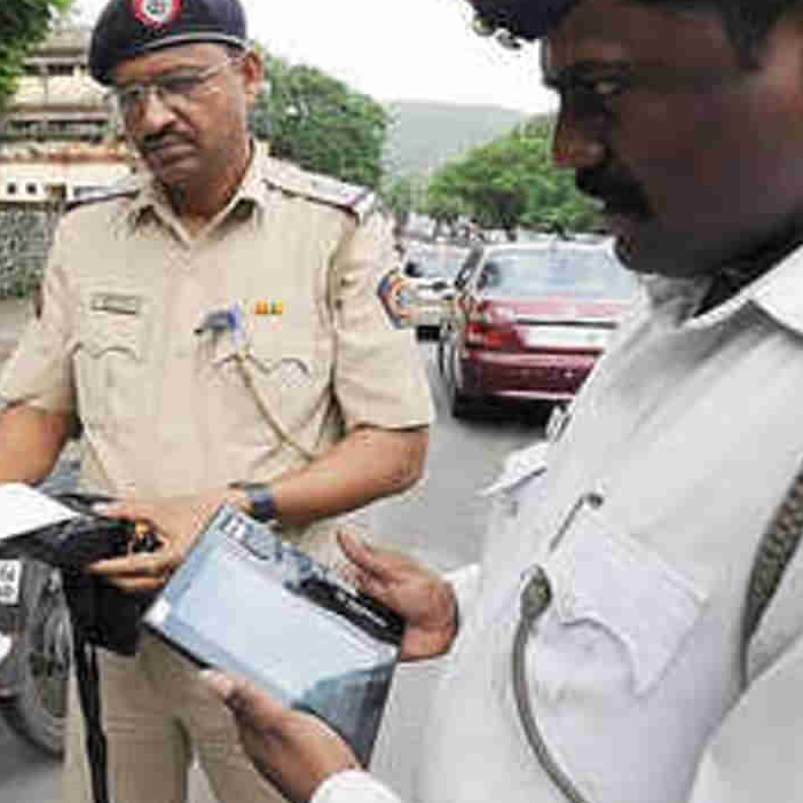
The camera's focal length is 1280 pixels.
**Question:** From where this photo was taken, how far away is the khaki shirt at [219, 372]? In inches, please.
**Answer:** 62.7in

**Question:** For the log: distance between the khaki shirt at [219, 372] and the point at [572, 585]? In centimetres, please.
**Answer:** 77.5cm

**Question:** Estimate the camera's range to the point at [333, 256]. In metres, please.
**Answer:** 1.626m

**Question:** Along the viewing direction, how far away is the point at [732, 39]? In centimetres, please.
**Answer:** 83.0cm

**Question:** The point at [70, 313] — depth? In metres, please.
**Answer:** 1.689m

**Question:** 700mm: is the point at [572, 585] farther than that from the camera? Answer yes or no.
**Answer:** yes

